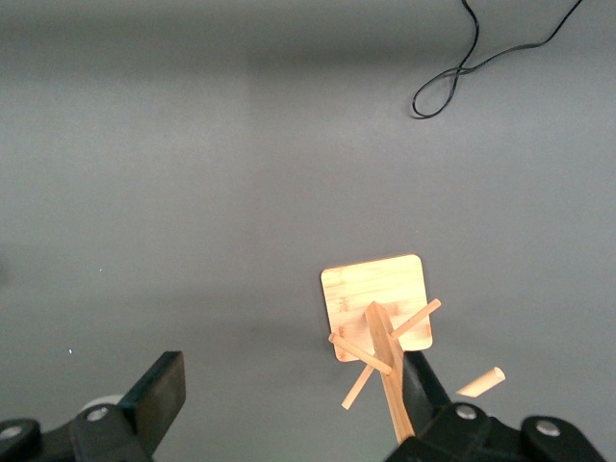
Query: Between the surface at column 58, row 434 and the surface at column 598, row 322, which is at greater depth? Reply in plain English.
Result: My answer is the surface at column 598, row 322.
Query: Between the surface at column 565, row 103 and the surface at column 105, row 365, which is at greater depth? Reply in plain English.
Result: My answer is the surface at column 105, row 365.
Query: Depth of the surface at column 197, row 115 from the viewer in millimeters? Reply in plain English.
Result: Maybe 583 millimeters.
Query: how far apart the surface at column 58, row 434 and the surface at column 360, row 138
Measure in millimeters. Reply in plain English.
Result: Estimated: 539 millimeters.
